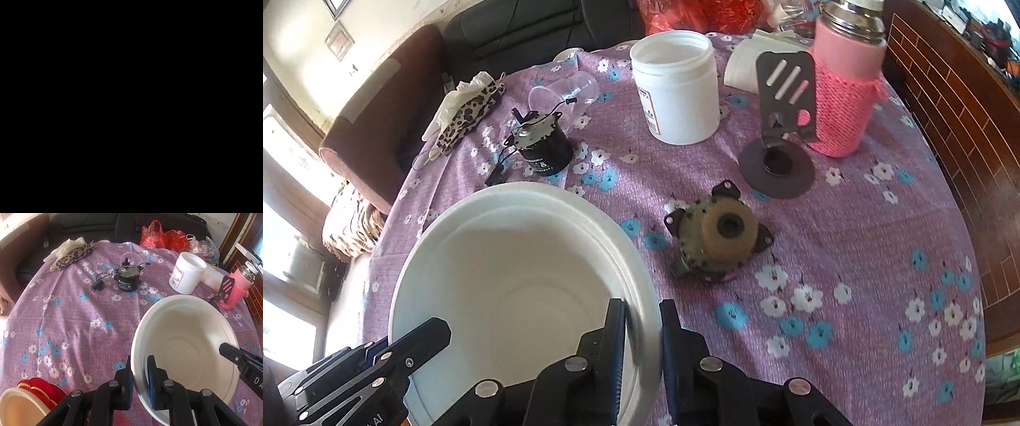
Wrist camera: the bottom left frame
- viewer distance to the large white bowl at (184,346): 17 centimetres.
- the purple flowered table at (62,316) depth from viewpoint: 27 centimetres.
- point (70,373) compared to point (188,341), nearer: Point (188,341).
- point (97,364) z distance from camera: 22 centimetres.
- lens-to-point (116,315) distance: 28 centimetres.
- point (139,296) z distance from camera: 32 centimetres.
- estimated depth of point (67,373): 21 centimetres.
